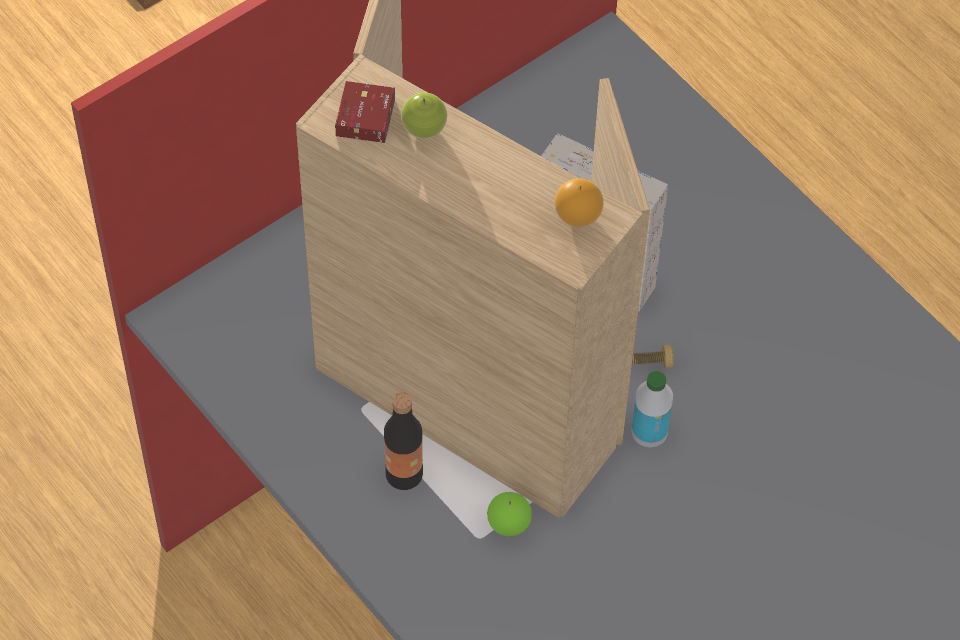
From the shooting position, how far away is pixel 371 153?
358.9 centimetres

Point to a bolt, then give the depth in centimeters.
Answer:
[656, 357], 416.4 centimeters

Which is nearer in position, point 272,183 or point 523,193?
point 523,193

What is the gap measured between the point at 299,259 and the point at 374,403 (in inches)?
12.42

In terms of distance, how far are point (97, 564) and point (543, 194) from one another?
5.667ft

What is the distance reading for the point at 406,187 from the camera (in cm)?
355.8

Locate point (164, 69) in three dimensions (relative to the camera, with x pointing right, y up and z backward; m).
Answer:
(-0.475, 0.378, -3.812)

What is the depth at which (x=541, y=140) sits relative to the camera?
14.537 ft

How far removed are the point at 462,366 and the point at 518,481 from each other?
269 mm

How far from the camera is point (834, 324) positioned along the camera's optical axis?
423.2 centimetres

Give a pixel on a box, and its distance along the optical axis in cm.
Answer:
(365, 112), 359.3 cm

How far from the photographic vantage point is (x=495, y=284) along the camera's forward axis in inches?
141.66

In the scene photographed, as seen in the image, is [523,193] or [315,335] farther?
[315,335]

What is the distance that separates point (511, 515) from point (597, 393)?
0.886ft

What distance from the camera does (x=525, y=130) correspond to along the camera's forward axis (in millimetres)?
4442

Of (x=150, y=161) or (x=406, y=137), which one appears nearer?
(x=406, y=137)

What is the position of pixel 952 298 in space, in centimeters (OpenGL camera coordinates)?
(98.6, 4.5, -527.7)

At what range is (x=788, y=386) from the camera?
416.5cm

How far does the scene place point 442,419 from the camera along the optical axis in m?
4.023
